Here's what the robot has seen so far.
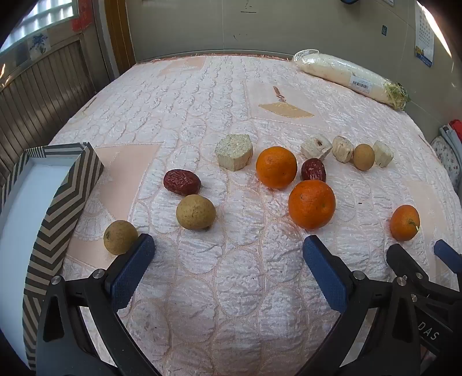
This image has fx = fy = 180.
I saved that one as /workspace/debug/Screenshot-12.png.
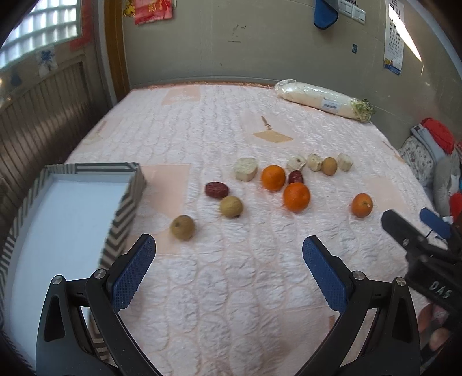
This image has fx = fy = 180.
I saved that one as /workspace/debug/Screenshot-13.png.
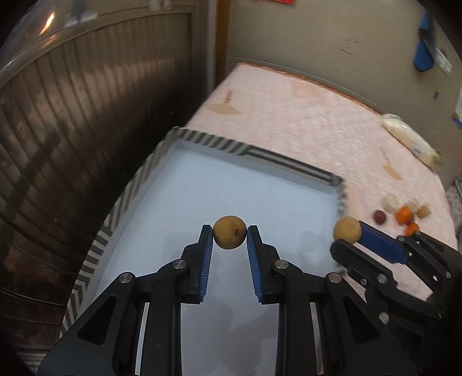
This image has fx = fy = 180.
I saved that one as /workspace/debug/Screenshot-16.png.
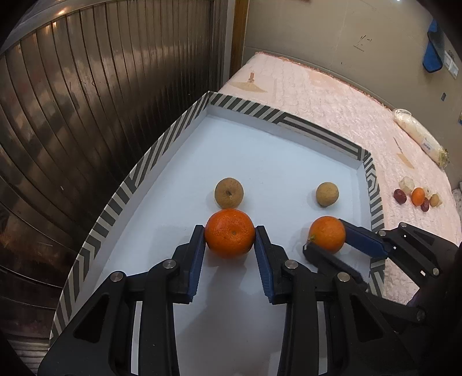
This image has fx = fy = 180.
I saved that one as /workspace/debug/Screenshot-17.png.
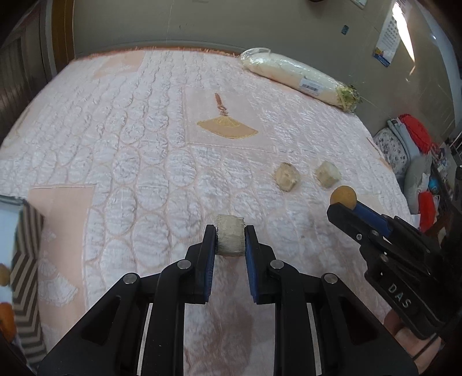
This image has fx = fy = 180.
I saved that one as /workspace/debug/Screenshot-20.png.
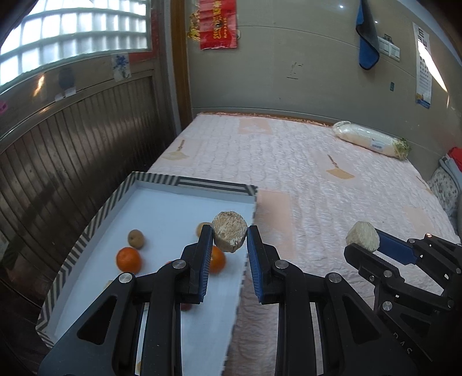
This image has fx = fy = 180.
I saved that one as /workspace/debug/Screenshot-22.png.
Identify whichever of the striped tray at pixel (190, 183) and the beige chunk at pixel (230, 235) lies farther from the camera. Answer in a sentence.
The striped tray lies farther out.
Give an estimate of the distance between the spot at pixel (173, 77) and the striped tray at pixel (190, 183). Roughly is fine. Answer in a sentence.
They're about 22 inches apart.
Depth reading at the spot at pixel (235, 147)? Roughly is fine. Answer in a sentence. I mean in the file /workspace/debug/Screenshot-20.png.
Its depth is about 8 inches.
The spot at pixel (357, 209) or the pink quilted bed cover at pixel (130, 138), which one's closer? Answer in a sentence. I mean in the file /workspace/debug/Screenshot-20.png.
The spot at pixel (357, 209) is closer.
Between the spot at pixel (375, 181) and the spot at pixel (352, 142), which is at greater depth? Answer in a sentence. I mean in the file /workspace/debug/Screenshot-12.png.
That's the spot at pixel (352, 142).
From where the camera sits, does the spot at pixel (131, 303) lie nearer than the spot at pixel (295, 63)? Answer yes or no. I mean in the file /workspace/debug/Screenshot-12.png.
Yes.
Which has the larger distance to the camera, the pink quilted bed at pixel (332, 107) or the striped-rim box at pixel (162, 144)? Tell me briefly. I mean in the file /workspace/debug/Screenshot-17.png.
The pink quilted bed, by depth.
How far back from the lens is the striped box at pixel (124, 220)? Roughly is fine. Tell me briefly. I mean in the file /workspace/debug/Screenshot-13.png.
Somewhere near 6 inches.
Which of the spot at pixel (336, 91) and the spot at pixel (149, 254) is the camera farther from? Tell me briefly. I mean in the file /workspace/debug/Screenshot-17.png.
The spot at pixel (336, 91), by depth.
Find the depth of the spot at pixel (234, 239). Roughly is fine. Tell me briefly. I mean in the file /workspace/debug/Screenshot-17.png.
Somewhere near 4 inches.
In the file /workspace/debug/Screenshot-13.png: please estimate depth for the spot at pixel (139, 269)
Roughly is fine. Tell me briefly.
Roughly 3 inches from the viewpoint.
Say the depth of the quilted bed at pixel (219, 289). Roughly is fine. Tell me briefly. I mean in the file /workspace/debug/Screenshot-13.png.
Looks like 6 inches.
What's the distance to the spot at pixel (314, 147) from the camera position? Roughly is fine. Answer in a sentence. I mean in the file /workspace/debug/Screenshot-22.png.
I'd estimate 17 inches.
